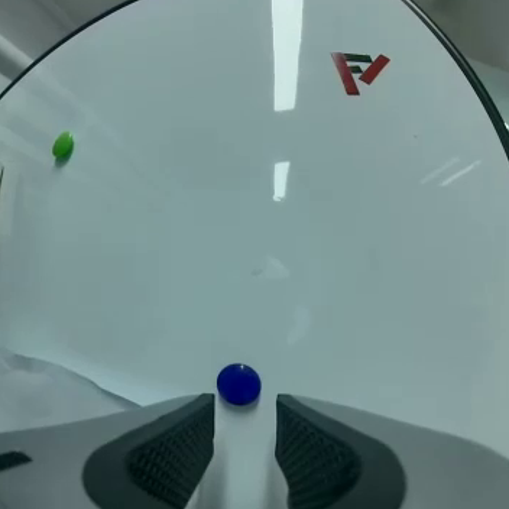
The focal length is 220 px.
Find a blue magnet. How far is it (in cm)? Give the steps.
Location: (237, 385)
Edge pixels: (217, 384), (261, 384)
Span in the image = 261 - 217 = 44 px
Real span ~ 2.9 cm
Depth = focal length * real span / span in the image = 220 * 2.9 / 44 = 14.5 cm
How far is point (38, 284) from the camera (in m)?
0.174
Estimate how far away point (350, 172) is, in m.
0.131
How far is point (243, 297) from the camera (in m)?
0.142
